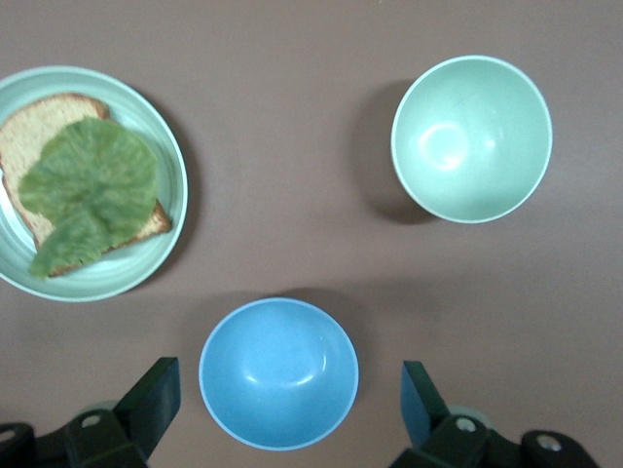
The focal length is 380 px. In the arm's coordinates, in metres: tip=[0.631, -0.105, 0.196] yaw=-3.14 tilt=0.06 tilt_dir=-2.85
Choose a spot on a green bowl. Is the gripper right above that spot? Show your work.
Green bowl: at (472, 127)
Where the gripper would land: (292, 299)
Error right in the picture ≈ 0.170 m
Error up in the picture ≈ 0.150 m
Picture right, in the arm's axes = (cos(yaw), sin(yaw)) = (cos(-3.14), sin(-3.14)) = (-1.000, -0.002)
Picture up, in the arm's axes = (-sin(yaw), cos(yaw)) = (0.002, -1.000)
Move = error right × picture right + error up × picture up = 0.170 × (-1.000, -0.002) + 0.150 × (0.002, -1.000) = (-0.170, -0.150) m
Goal = tip + move = (0.631, -0.105) + (-0.170, -0.150) = (0.461, -0.255) m
Length of the move = √((-0.170)² + (-0.150)²) = 0.227 m
Lined up (within 0.02 m)? 0.227 ≥ 0.02, so no
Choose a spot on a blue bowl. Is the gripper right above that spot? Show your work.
Blue bowl: at (279, 370)
Where the gripper would land: (292, 299)
Error right in the picture ≈ -0.013 m
Error up in the picture ≈ -0.080 m
Picture right, in the arm's axes = (cos(yaw), sin(yaw)) = (cos(-3.14), sin(-3.14)) = (-1.000, -0.002)
Picture up, in the arm's axes = (-sin(yaw), cos(yaw)) = (0.002, -1.000)
Move = error right × picture right + error up × picture up = -0.013 × (-1.000, -0.002) + (-0.080) × (0.002, -1.000) = (0.013, 0.080) m
Goal = tip + move = (0.631, -0.105) + (0.013, 0.080) = (0.644, -0.025) m
Length of the move = √(0.013² + 0.080²) = 0.081 m
Lined up (within 0.02 m)? 0.081 ≥ 0.02, so no
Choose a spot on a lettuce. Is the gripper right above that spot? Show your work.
Lettuce: at (91, 179)
Where the gripper would land: (292, 299)
Error right in the picture ≈ -0.168 m
Error up in the picture ≈ 0.103 m
Picture right, in the arm's axes = (cos(yaw), sin(yaw)) = (cos(-3.14), sin(-3.14)) = (-1.000, -0.002)
Picture up, in the arm's axes = (-sin(yaw), cos(yaw)) = (0.002, -1.000)
Move = error right × picture right + error up × picture up = -0.168 × (-1.000, -0.002) + 0.103 × (0.002, -1.000) = (0.168, -0.103) m
Goal = tip + move = (0.631, -0.105) + (0.168, -0.103) = (0.799, -0.208) m
Length of the move = √(0.168² + (-0.103)²) = 0.197 m
Lined up (within 0.02 m)? 0.197 ≥ 0.02, so no
